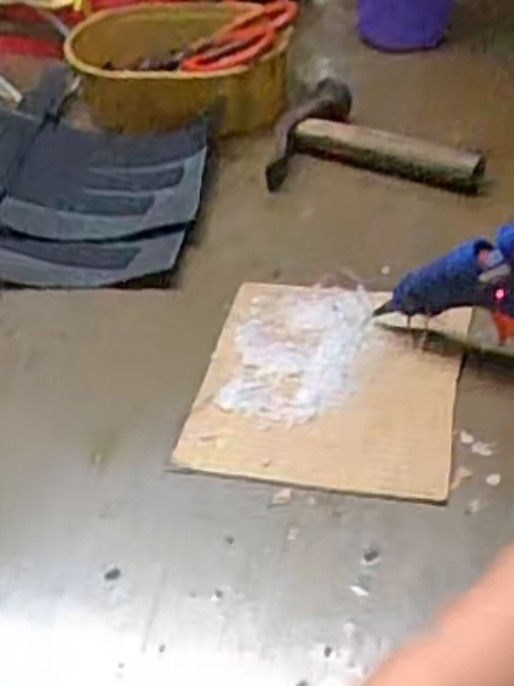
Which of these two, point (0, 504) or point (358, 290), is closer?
point (0, 504)

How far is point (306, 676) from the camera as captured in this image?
46.4 cm

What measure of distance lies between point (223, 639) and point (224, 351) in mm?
216

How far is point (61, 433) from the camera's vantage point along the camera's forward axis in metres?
0.60

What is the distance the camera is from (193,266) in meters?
0.72

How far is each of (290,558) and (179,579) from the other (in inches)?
2.35

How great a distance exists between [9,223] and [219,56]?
0.23 m

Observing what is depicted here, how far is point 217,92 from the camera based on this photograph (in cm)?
82.9

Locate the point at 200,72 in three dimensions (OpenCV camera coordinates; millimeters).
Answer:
(-45, -216, 825)

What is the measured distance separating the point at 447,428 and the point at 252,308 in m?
0.16

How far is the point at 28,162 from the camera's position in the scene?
2.585ft

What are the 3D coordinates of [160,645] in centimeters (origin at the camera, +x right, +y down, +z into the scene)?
(-4.9, 15.2, 48.6)

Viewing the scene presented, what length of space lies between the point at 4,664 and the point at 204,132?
1.589ft

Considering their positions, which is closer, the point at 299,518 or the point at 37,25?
the point at 299,518

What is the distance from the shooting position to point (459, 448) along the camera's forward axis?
0.56 m

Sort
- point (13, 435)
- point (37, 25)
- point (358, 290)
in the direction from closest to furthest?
point (13, 435)
point (358, 290)
point (37, 25)

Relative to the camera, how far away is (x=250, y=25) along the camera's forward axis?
2.829 feet

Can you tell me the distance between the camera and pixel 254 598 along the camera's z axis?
0.50 meters

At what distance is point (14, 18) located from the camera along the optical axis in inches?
37.50

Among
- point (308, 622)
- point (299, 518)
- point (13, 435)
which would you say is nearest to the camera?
point (308, 622)

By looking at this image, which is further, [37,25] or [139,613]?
[37,25]

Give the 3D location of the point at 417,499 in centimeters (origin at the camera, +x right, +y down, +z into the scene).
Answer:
(8.9, 8.7, 54.3)

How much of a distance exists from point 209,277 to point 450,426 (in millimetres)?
228
